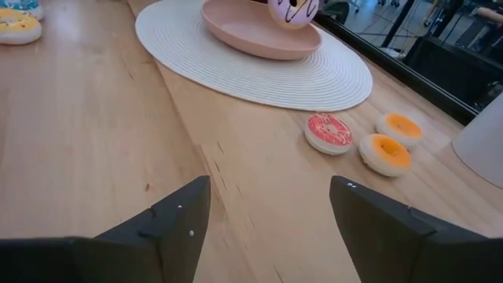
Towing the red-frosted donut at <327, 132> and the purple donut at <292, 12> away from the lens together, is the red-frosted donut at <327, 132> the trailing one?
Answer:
Yes.
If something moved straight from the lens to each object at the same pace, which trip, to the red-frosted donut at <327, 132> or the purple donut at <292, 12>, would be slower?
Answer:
The purple donut.
